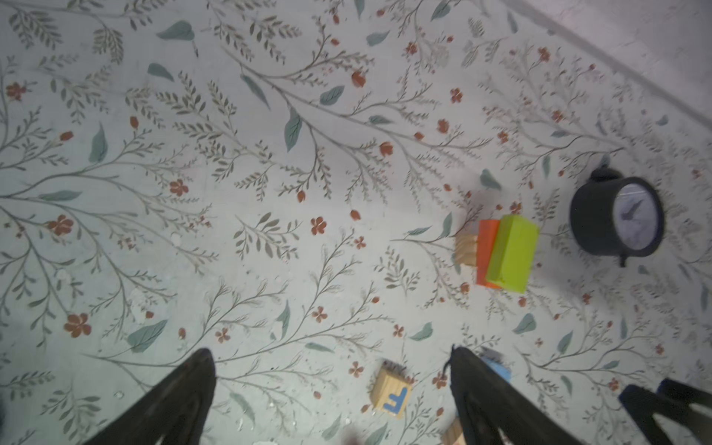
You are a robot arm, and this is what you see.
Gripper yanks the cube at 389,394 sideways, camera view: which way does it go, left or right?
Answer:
left
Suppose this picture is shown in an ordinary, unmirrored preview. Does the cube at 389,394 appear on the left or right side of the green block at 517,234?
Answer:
left
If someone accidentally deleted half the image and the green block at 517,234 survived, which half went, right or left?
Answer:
left
